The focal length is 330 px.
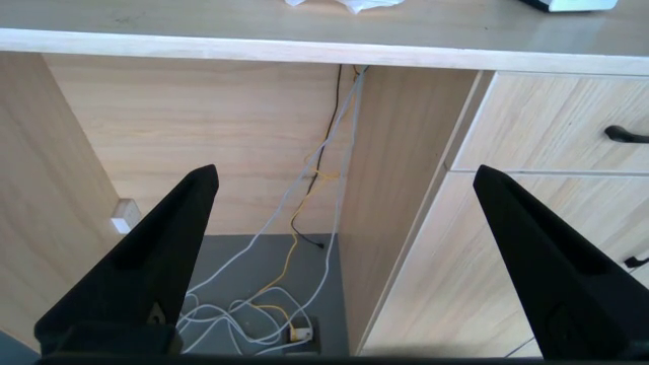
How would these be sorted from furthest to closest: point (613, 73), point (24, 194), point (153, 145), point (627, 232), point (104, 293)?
point (153, 145) → point (24, 194) → point (627, 232) → point (613, 73) → point (104, 293)

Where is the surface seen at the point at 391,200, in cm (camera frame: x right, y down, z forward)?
(12.1, 1.8, 59.1)

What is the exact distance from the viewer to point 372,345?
82.1 cm

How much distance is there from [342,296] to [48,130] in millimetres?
931

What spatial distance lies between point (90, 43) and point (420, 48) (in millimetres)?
274

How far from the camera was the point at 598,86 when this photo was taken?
0.334m

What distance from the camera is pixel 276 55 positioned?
11.14 inches

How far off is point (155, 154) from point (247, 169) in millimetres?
268

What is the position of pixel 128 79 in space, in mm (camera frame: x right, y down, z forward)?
(-472, -267, 795)

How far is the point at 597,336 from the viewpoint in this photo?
0.072 meters

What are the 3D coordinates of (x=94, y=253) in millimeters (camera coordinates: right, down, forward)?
(-656, 183, 945)

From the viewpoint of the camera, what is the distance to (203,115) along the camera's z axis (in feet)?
2.875

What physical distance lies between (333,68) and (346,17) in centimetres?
50.3

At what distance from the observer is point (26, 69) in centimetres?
70.3

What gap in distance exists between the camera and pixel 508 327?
2.647ft

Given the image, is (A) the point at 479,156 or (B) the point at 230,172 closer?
(A) the point at 479,156

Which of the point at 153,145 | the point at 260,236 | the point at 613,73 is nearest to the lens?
the point at 613,73

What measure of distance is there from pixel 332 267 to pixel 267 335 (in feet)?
1.006

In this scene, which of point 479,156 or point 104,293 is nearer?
point 104,293

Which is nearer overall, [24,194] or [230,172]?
[24,194]

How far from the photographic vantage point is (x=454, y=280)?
60.1 centimetres

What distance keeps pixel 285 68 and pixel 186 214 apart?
0.758 metres

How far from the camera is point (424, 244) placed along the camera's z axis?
0.512m
